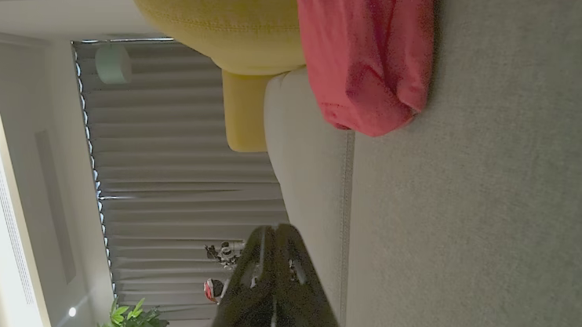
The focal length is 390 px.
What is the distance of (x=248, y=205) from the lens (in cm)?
405.9

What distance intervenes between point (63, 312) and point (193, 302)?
130.5cm

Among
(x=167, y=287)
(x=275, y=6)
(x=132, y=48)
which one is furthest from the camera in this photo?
(x=167, y=287)

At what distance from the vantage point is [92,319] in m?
3.89

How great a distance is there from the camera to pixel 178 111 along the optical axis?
3.82 metres

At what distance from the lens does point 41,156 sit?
335.5 centimetres

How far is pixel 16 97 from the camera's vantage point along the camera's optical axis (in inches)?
120.72

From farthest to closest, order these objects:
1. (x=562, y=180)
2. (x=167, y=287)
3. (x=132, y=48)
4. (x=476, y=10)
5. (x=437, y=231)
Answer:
(x=167, y=287) > (x=132, y=48) > (x=437, y=231) > (x=476, y=10) > (x=562, y=180)

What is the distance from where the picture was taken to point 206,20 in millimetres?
556

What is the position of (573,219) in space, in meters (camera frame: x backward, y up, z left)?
(-0.143, -0.020, -0.103)

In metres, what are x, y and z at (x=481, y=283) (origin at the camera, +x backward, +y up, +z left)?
(-0.191, -0.060, -0.095)

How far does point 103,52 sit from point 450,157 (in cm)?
375.5

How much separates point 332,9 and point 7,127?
349.2 cm

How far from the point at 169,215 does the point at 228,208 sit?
2.035 feet

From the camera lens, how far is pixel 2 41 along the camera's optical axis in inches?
115.00

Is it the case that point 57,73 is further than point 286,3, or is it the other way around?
point 57,73

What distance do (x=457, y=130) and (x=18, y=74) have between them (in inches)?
148.47

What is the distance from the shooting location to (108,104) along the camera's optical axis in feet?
12.20

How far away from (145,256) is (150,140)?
1.25 m

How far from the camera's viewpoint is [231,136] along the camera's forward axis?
10.156 feet

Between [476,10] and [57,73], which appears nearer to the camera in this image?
[476,10]

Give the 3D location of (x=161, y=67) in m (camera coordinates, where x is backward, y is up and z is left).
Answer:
(-3.734, 0.913, 1.230)

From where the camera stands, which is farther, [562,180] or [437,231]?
[437,231]
